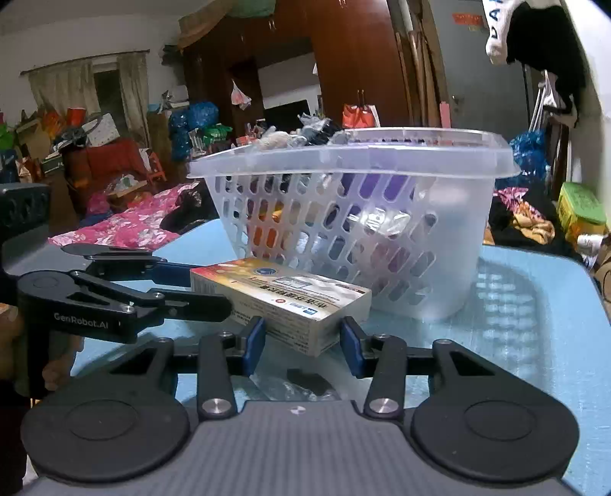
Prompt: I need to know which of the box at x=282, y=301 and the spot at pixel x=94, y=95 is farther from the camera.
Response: The spot at pixel x=94, y=95 lies farther out.

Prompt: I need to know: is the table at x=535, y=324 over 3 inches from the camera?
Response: yes

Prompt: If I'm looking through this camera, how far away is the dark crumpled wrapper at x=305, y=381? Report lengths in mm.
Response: It's roughly 171 millimeters from the lens.

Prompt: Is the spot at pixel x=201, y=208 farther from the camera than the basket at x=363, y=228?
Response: yes

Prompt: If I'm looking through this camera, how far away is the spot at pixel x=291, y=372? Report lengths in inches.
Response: That's 7.1 inches.

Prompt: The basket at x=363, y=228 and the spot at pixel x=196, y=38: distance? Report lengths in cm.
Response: approx 380.2 centimeters

